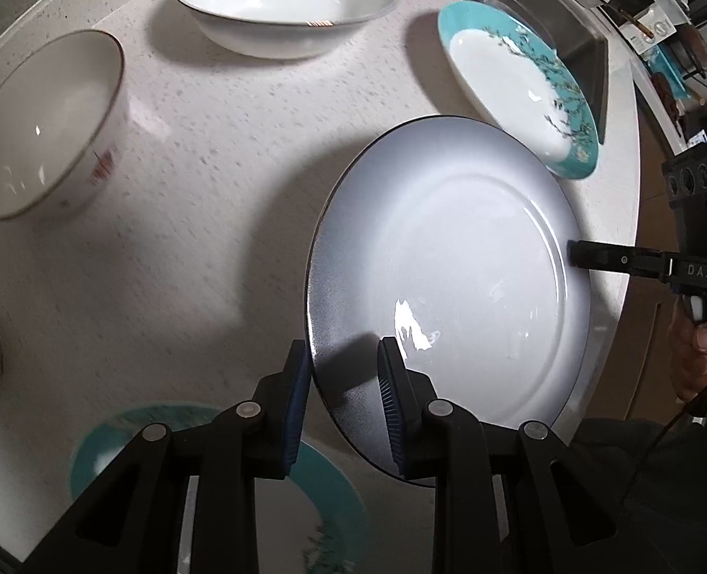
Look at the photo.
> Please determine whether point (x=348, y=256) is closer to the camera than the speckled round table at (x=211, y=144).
yes
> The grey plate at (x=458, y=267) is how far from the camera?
16.1 centimetres
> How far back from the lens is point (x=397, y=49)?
23.5 centimetres
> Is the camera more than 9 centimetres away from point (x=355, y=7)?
yes
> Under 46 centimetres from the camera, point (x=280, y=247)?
yes
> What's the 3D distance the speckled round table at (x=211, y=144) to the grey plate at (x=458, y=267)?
16.8 centimetres
